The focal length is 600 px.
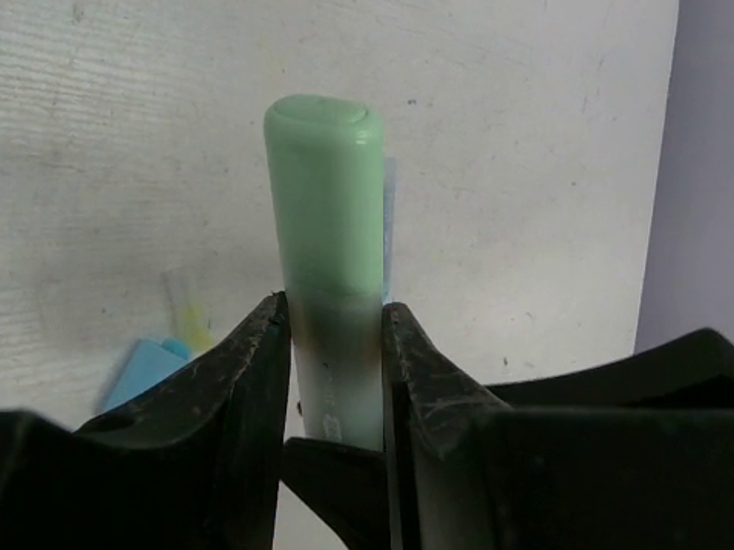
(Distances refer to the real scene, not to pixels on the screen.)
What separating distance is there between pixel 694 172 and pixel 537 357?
32.9cm

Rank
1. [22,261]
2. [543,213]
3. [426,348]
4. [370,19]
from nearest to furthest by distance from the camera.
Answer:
[426,348], [22,261], [370,19], [543,213]

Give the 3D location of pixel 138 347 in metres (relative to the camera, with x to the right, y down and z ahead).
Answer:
(-0.100, 0.031, 0.264)

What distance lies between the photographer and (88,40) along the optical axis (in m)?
0.227

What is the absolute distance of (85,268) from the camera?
24.3 centimetres

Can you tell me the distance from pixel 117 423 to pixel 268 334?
0.045 meters

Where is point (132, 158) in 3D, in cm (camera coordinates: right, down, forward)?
(-9.8, -4.9, 24.8)

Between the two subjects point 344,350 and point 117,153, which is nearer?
point 344,350

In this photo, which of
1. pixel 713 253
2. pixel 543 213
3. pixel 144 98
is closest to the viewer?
pixel 144 98

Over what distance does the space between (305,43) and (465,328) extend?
0.778 feet

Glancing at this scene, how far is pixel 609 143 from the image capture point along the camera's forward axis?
0.557 m

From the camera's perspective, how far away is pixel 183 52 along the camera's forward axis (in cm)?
25.5

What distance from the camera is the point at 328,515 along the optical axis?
17.5cm

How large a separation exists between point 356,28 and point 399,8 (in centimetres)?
3.7

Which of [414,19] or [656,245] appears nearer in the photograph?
[414,19]

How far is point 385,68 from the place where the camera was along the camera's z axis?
34.0cm

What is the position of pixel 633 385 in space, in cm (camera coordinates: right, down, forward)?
(7.2, 3.0, 16.3)

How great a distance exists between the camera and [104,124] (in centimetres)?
23.7

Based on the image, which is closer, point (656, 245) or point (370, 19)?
point (370, 19)

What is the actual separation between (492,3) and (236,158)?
22.6 centimetres

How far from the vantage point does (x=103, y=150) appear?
0.240 meters

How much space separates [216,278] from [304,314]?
16.1 centimetres

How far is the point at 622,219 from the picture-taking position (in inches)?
24.00
